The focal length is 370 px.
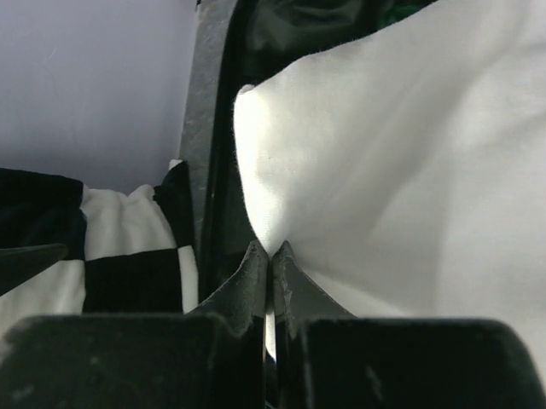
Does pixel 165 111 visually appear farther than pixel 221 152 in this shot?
Yes

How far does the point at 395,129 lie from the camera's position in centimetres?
20.0

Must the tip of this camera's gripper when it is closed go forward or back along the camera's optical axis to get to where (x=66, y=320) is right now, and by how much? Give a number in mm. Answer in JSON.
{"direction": "back", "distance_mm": 115}

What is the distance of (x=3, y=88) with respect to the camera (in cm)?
53.4

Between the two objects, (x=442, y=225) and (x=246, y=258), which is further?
(x=442, y=225)

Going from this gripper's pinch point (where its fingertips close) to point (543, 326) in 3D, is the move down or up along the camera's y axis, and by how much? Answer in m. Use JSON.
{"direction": "down", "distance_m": 0.046}

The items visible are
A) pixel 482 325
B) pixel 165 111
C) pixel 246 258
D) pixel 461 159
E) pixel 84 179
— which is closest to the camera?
pixel 482 325

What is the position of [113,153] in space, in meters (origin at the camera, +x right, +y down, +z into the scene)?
(-0.284, -0.091, 0.658)

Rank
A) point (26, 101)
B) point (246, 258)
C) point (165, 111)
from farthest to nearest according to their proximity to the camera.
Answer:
point (165, 111), point (26, 101), point (246, 258)

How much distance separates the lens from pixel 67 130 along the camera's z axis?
0.602 meters

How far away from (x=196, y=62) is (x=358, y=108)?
493 mm

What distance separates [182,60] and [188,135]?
17.2 cm

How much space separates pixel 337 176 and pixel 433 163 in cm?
6.0

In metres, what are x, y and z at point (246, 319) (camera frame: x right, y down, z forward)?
(-0.005, 0.023, 0.073)

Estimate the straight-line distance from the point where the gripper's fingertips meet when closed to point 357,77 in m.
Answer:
0.100

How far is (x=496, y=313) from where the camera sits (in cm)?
19.7

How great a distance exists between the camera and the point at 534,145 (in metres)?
0.193

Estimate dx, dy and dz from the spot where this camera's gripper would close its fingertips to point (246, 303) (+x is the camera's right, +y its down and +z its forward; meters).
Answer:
(-0.005, 0.005, -0.066)

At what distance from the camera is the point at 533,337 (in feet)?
0.625

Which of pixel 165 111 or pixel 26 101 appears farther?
pixel 165 111

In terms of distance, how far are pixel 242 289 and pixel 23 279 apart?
0.960ft

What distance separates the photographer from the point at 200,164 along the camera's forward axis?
59.3 centimetres

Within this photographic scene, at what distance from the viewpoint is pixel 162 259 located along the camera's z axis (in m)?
0.550

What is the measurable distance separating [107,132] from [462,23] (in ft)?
1.961

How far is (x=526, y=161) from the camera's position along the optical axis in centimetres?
19.5

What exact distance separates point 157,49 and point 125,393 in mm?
725

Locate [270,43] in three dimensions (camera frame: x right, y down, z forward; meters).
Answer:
(-0.002, -0.152, 0.346)
